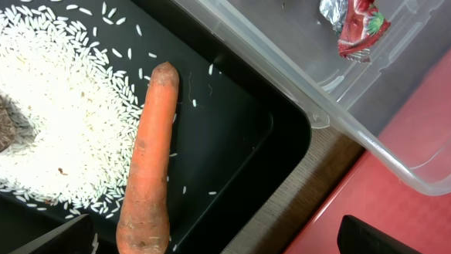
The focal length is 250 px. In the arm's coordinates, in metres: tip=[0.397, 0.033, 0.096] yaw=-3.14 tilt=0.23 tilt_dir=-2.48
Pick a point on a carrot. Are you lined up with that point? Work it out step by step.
Carrot: at (142, 235)
Where the gripper would land: (194, 141)
Offset right in the picture ≈ -0.039 m
Offset up in the picture ≈ -0.054 m
Picture right, in the arm's axes = (cos(yaw), sin(yaw)) = (cos(-3.14), sin(-3.14)) = (-1.000, -0.002)
Picture up, in the arm's axes = (-sin(yaw), cos(yaw)) = (0.002, -1.000)
Move = offset right × picture right + offset up × picture up = -0.039 × (-1.000, -0.002) + (-0.054) × (0.002, -1.000) = (0.039, 0.054) m
New position = tip + move = (0.397, 0.033) + (0.039, 0.054) = (0.436, 0.087) m
Length of the move = √(0.039² + 0.054²) = 0.067 m
Lined up (within 0.02 m)? 0.067 ≥ 0.02, so no
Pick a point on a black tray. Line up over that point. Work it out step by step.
Black tray: at (242, 135)
Where the gripper would land: (194, 141)
Offset right in the picture ≈ 0.038 m
Offset up in the picture ≈ 0.004 m
Picture right, in the arm's axes = (cos(yaw), sin(yaw)) = (cos(-3.14), sin(-3.14)) = (-1.000, -0.002)
Picture up, in the arm's axes = (-sin(yaw), cos(yaw)) = (0.002, -1.000)
Move = offset right × picture right + offset up × picture up = 0.038 × (-1.000, -0.002) + 0.004 × (0.002, -1.000) = (-0.038, -0.004) m
New position = tip + move = (0.397, 0.033) + (-0.038, -0.004) = (0.359, 0.029) m
Length of the move = √((-0.038)² + (-0.004)²) = 0.038 m
Lined up before the move (within 0.02 m)? 0.038 ≥ 0.02, so no
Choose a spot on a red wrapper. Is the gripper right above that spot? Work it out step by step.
Red wrapper: at (367, 24)
Where the gripper would land: (194, 141)
Offset right in the picture ≈ 0.108 m
Offset up in the picture ≈ 0.083 m
Picture right, in the arm's axes = (cos(yaw), sin(yaw)) = (cos(-3.14), sin(-3.14)) = (-1.000, -0.002)
Picture up, in the arm's axes = (-sin(yaw), cos(yaw)) = (0.002, -1.000)
Move = offset right × picture right + offset up × picture up = 0.108 × (-1.000, -0.002) + 0.083 × (0.002, -1.000) = (-0.108, -0.083) m
New position = tip + move = (0.397, 0.033) + (-0.108, -0.083) = (0.289, -0.050) m
Length of the move = √((-0.108)² + (-0.083)²) = 0.136 m
Lined up (within 0.02 m)? 0.136 ≥ 0.02, so no
